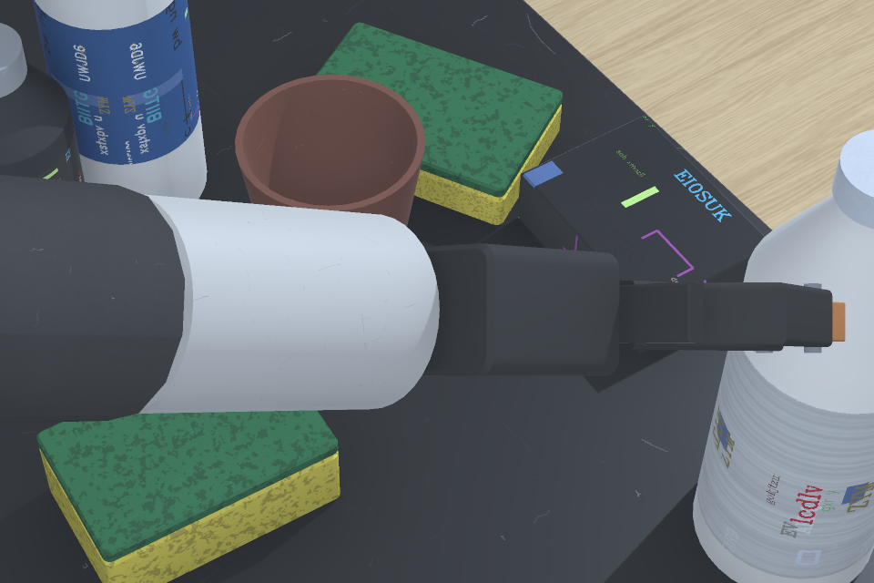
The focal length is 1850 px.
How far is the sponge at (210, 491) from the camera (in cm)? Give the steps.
Physical span ≈ 10.4 cm
Endpoints: (60, 508), (338, 477)
Span in pixels = √((338 - 60)² + (508 - 477)²) = 280 px
Depth = focal length · physical span / span in pixels = 1850 · 10.4 / 280 = 68.7 cm
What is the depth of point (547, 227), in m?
0.782
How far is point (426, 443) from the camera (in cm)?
72.8
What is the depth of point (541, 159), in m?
0.823
